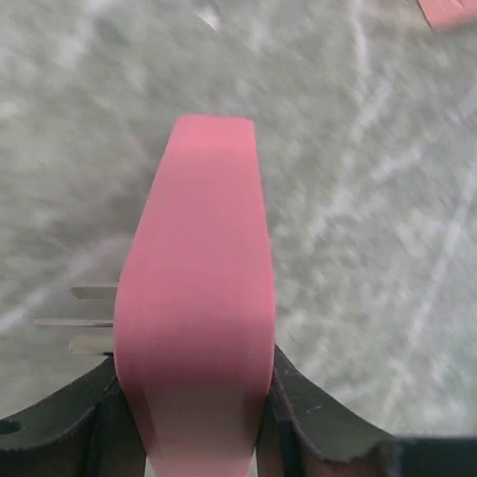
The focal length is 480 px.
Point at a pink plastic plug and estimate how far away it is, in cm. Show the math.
Pixel: (195, 301)
Edges: (116, 310), (274, 310)
Size in pixels = 274 − 116 = 158 px
Real size ≈ 3.3 cm
Distance = focal length × real size / size in pixels = 480 × 3.3 / 158 = 10.0 cm
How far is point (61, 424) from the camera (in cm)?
7.8
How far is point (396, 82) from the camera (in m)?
0.277
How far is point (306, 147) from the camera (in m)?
0.257
